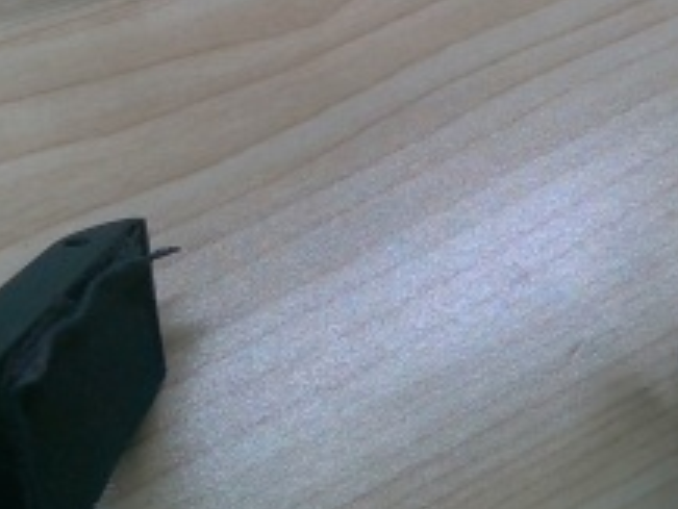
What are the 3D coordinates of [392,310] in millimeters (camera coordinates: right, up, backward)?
(9, -9, -111)

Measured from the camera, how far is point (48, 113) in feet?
0.415

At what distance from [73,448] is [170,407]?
0.032 m

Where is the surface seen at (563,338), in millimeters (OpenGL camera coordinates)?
(37, -14, -110)

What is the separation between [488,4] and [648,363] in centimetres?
8.2

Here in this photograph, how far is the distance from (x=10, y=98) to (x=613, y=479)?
0.402 ft

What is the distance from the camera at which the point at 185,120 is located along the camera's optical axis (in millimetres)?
127

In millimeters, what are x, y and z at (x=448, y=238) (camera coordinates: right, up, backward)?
(19, 3, -118)

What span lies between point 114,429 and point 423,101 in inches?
3.28

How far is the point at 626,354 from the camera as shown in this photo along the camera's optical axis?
10.9 centimetres

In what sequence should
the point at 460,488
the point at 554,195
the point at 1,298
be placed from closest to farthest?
the point at 1,298
the point at 460,488
the point at 554,195

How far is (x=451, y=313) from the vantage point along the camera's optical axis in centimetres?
11.1

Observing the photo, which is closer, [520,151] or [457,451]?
[457,451]

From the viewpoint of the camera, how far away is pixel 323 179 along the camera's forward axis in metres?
0.122

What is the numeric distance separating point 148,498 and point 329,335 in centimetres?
3.6

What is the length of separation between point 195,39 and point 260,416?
0.076m

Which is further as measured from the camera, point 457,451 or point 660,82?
point 660,82

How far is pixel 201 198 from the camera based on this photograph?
0.393 ft

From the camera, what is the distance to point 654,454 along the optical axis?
101 mm

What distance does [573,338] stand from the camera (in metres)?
0.110

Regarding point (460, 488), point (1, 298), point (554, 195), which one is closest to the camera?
point (1, 298)

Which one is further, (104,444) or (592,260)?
(592,260)

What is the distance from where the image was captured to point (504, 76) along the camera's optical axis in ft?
0.443
